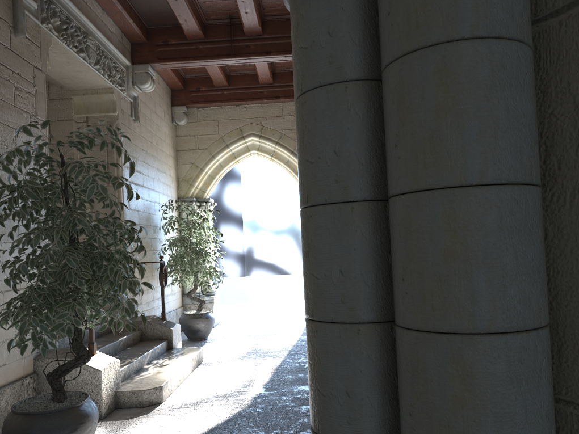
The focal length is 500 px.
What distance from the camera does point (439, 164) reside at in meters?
0.81

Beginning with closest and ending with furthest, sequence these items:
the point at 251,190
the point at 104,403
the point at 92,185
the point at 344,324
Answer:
the point at 344,324
the point at 92,185
the point at 104,403
the point at 251,190

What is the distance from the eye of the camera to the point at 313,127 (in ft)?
3.31

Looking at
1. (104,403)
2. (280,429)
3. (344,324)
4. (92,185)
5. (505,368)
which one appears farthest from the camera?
(104,403)

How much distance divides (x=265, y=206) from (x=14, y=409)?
6.50 meters

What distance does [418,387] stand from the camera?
83cm

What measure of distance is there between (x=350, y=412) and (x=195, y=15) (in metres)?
4.53

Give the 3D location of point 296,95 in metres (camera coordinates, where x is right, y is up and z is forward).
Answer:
(0.01, 0.26, 1.07)

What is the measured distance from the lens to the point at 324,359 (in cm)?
98

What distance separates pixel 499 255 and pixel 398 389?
12.2 inches

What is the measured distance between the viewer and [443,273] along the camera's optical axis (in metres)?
0.80

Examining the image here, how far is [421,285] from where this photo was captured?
0.83 metres

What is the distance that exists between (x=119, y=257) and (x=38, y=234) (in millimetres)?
471

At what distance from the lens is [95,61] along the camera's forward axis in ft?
13.9

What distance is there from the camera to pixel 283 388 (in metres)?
3.50

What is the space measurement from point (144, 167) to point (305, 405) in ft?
10.8

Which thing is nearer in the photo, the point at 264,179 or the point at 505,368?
the point at 505,368

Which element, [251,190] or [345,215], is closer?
[345,215]

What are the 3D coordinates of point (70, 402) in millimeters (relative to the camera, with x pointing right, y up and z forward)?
(-1009, -853, 2275)

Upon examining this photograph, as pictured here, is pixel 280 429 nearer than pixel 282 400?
Yes

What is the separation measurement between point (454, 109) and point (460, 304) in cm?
31

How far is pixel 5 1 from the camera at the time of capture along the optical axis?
9.92ft

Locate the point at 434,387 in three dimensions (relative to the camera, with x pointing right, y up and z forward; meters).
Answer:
(0.24, -0.28, 0.80)
